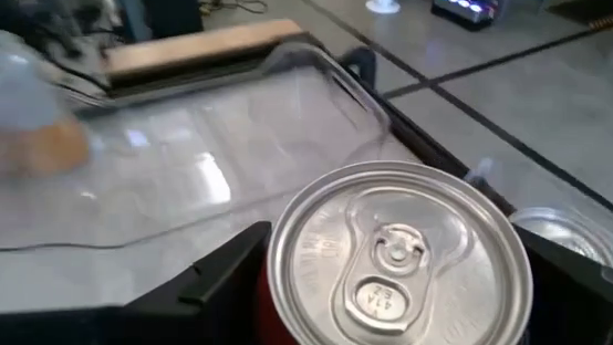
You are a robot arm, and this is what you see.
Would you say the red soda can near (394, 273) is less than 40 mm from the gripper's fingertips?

Yes

